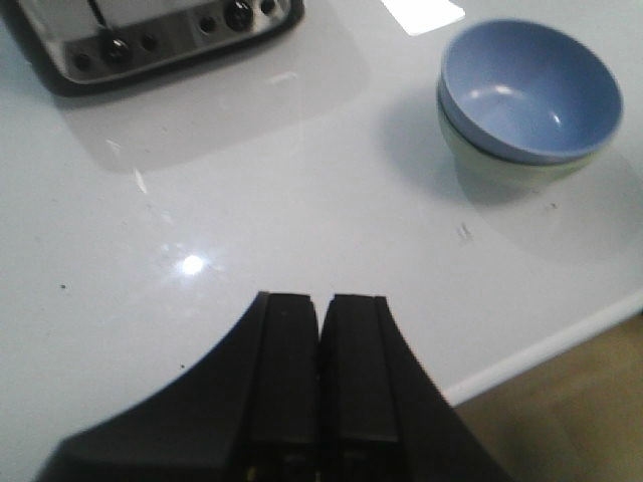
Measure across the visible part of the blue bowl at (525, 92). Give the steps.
True span ≈ 13.2 cm
Edge pixels: (442, 65), (618, 124)
Span in pixels = sqrt((618 - 442)^2 + (124 - 65)^2) = 186 px
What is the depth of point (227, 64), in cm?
49.9
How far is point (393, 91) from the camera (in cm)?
46.9
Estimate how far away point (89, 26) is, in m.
0.42
